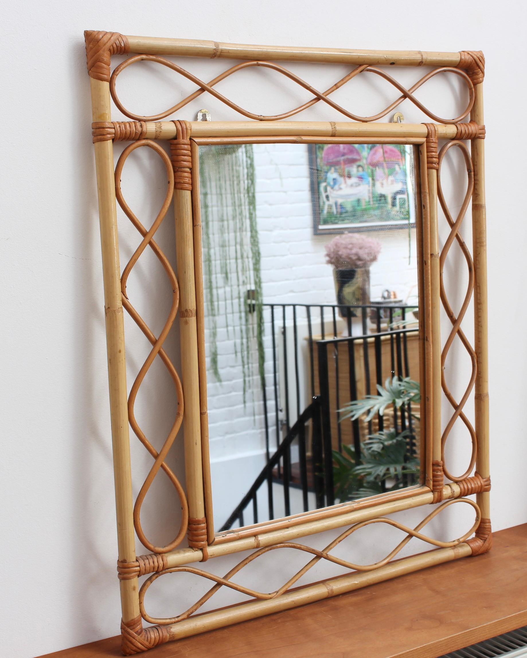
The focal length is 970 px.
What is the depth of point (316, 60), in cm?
118.9
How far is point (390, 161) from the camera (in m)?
1.248
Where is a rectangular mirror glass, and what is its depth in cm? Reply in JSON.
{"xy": [309, 324], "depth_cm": 121.7}
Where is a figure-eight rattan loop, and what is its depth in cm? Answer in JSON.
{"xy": [155, 343], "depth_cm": 111.2}
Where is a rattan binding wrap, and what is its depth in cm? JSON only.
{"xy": [182, 156], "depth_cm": 110.8}
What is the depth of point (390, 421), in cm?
128.1
